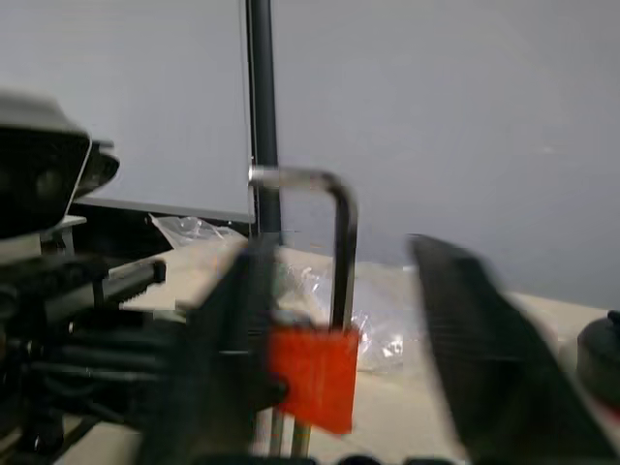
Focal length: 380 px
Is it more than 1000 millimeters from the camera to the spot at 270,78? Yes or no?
No

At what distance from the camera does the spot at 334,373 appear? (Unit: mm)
Roughly 102 millimeters.

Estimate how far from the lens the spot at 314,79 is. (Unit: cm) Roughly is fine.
Roughly 81 centimeters.

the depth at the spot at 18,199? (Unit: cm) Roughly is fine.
11 centimeters.

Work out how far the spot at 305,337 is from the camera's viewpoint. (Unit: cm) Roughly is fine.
The spot at 305,337 sits about 10 centimeters away.

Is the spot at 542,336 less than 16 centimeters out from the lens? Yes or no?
Yes

